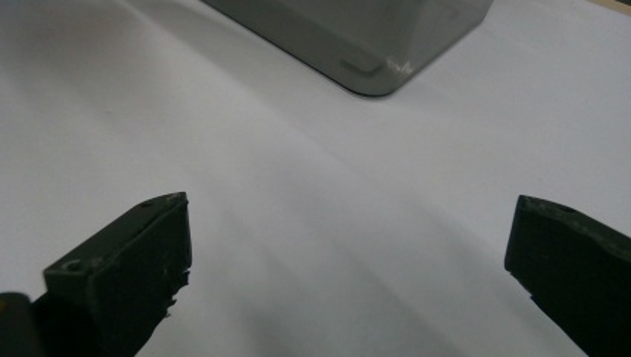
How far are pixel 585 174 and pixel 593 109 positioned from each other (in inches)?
2.42

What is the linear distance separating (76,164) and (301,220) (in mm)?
109

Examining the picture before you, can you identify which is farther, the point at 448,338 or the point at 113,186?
the point at 113,186

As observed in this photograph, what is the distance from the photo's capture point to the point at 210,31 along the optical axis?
0.714ft

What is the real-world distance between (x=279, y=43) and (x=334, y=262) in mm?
151

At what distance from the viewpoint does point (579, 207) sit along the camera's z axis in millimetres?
157

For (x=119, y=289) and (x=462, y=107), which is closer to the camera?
(x=119, y=289)

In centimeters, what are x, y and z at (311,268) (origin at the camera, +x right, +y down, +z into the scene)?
(-0.1, 3.6, 12.9)

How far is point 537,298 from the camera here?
0.079 meters

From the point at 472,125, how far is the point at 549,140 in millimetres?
44

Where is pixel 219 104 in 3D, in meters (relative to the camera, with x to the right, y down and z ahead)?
(-0.053, -0.041, 0.178)

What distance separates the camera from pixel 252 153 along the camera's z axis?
160 millimetres

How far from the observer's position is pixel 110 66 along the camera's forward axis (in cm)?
19.1

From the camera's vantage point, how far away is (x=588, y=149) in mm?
180

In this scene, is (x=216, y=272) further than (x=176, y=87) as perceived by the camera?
No

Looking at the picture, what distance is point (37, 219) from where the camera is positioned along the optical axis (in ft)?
0.436

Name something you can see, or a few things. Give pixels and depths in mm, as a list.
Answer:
- box (356,37): 224 mm

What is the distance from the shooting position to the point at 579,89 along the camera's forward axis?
0.695 ft
